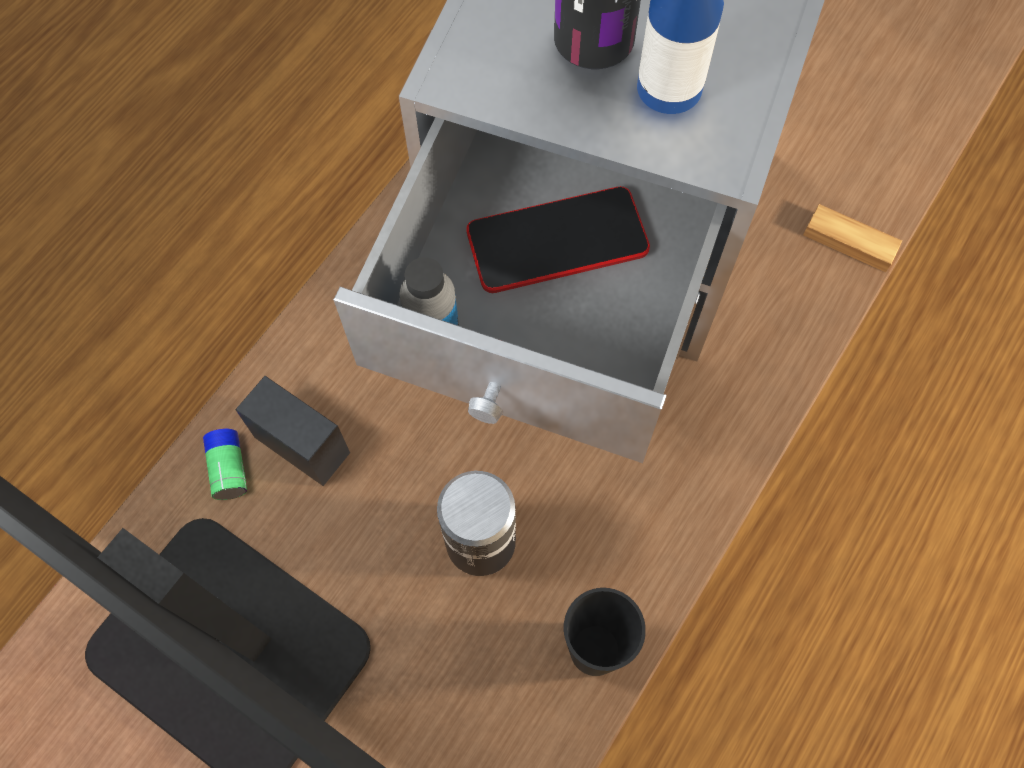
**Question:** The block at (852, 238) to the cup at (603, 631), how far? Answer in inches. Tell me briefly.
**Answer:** Looks like 19.2 inches.

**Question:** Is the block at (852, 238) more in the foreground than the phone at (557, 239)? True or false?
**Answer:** false

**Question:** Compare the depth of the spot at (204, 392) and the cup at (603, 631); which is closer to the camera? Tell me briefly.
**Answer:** The cup at (603, 631), by the look of it.

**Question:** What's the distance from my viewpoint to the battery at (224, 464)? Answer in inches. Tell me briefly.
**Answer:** Roughly 38.9 inches from the viewpoint.

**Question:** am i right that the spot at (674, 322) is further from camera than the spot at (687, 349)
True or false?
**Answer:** false

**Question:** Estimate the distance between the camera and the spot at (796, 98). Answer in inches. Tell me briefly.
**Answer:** The spot at (796, 98) sits about 46.7 inches away.

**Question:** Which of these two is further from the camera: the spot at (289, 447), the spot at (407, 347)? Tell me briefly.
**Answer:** The spot at (289, 447), I'd say.

